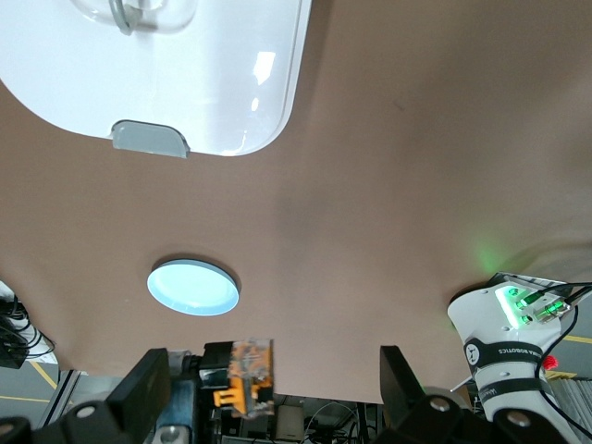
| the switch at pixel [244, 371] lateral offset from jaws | left 1.7 cm |
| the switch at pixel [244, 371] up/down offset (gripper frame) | down 2.1 cm |
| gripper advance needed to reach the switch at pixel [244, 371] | 2.2 cm |
